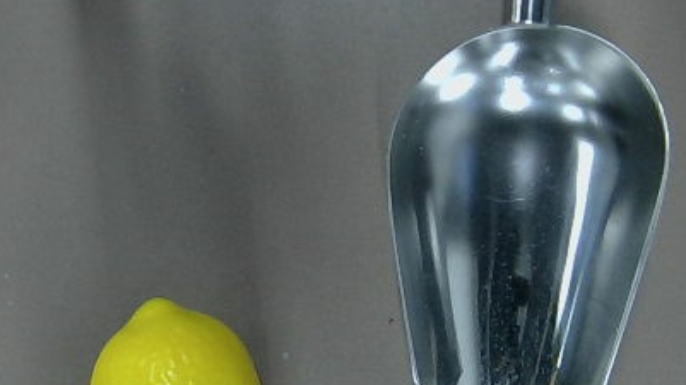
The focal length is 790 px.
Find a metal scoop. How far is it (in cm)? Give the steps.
Position in the image: (529, 141)
Endpoints: (397, 121), (664, 121)
Size in pixels = 664 - 397 = 267 px
Actual size: about 9.3 cm
Distance from the camera = focal length * actual size / size in pixels = 790 * 9.3 / 267 = 27.5 cm
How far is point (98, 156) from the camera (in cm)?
34.4
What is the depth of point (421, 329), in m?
0.31
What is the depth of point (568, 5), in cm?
32.4
